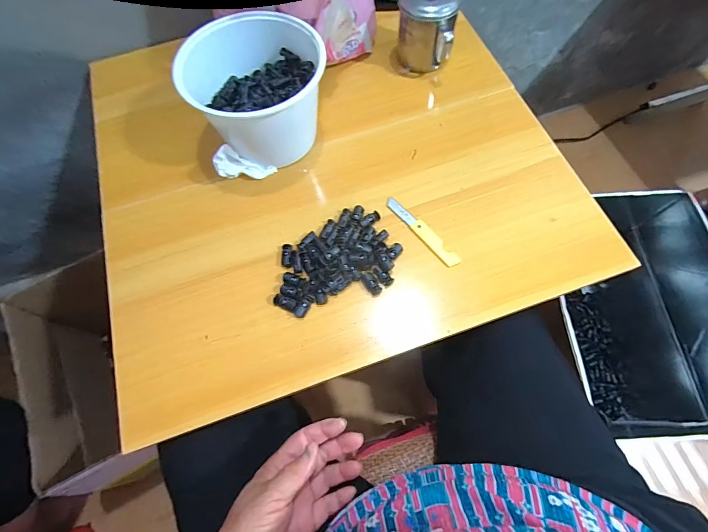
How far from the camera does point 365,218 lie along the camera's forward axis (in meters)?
0.442

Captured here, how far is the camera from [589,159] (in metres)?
1.076

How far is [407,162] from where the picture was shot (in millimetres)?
480

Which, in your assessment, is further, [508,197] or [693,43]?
[693,43]

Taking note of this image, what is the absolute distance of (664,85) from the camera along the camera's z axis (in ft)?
3.663

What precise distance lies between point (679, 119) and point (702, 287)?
1.974ft

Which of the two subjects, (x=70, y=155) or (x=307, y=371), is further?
(x=70, y=155)

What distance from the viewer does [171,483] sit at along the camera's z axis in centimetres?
39.1

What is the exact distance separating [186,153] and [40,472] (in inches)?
21.33

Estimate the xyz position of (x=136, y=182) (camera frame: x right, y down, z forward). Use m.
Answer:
(-0.296, -0.114, 0.488)

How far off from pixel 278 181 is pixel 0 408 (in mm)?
587

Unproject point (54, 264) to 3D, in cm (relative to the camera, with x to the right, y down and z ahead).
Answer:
(-78.5, -0.4, 93.9)

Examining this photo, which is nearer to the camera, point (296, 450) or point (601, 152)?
point (296, 450)

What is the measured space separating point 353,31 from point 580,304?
784 mm

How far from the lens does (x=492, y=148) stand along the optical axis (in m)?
0.478

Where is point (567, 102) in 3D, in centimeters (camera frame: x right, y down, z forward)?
(67.0, -51.5, 112.6)

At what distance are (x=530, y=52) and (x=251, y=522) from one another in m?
1.042

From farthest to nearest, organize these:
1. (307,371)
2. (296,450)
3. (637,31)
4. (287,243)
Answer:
(637,31)
(287,243)
(307,371)
(296,450)

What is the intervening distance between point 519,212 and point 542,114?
88.8cm

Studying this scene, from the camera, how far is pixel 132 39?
636 millimetres

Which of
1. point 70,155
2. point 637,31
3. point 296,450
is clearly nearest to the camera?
point 296,450

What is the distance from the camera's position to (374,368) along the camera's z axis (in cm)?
81.8

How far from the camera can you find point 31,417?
22.90 inches
